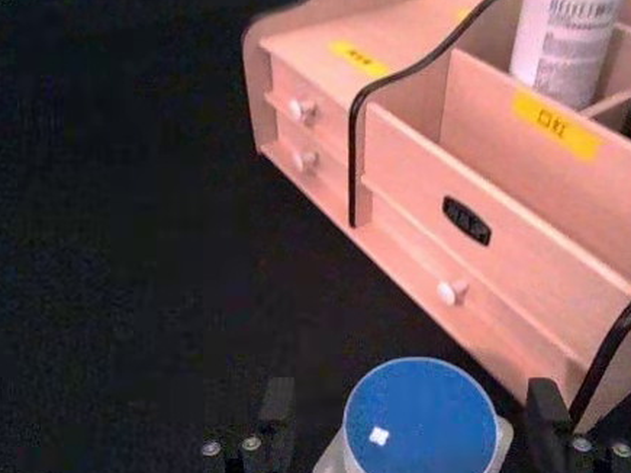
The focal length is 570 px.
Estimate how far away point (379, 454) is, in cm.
18.4
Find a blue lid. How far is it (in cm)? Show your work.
Position in the image: (419, 418)
Edge pixels: (345, 428), (495, 428)
Size in pixels = 495 − 345 = 150 px
Real size ≈ 5.0 cm
Distance = focal length × real size / size in pixels = 570 × 5.0 / 150 = 19.0 cm
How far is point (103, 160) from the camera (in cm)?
39.1
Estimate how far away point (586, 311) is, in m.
0.22
